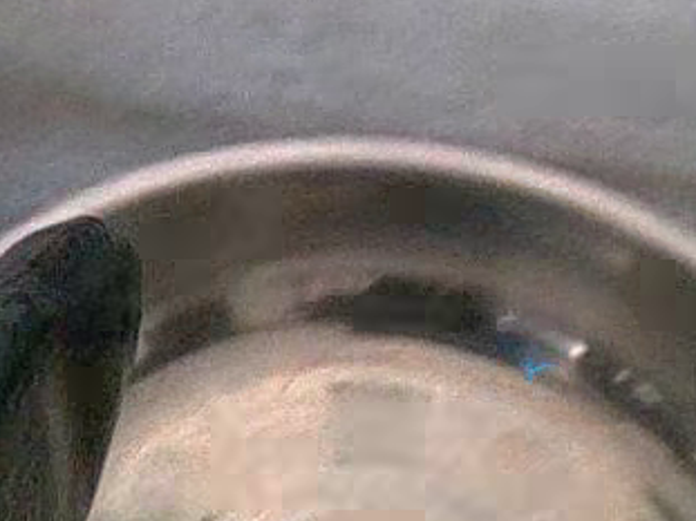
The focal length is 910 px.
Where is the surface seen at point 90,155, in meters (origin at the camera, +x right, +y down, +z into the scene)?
(-0.047, -0.019, 0.163)

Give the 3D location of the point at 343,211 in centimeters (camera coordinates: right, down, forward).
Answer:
(-0.1, -0.8, 13.9)

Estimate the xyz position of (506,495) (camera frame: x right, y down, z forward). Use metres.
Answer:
(0.022, 0.033, 0.128)

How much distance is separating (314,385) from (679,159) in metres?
0.09

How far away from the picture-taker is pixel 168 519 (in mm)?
123

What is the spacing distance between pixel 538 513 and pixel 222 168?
6.7 cm

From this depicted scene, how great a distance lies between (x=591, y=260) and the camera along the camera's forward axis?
0.448 feet

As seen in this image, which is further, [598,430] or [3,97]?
[3,97]

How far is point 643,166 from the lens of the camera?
173 mm

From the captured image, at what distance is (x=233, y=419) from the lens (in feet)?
0.44

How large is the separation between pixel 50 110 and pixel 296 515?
0.09 meters

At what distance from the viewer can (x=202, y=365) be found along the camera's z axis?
13.5 centimetres

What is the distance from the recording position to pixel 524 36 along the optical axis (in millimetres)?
197

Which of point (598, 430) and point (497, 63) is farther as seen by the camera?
point (497, 63)

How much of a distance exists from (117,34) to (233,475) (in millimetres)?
102

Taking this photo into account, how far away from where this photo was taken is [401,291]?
5.49 inches

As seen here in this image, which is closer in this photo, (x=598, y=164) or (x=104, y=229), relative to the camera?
(x=104, y=229)

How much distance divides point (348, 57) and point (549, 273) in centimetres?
7.4

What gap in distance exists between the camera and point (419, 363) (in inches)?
5.43

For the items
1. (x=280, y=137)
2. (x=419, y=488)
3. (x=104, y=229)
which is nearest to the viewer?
(x=104, y=229)

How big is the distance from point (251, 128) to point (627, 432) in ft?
0.28

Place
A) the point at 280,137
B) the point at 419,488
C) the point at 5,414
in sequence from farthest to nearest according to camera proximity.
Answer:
the point at 280,137, the point at 419,488, the point at 5,414

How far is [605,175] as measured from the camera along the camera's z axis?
0.17 metres
